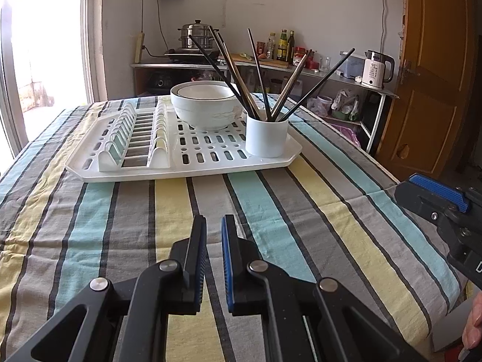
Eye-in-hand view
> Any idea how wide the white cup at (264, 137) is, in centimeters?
6.4 centimeters wide.
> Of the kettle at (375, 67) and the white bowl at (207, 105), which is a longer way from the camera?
Looks like the kettle.
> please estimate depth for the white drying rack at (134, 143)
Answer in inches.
Approximately 15.3 inches.
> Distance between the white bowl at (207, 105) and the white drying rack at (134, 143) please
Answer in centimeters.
Approximately 14.8 centimeters.
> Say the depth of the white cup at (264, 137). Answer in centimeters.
It's about 33.6 centimeters away.
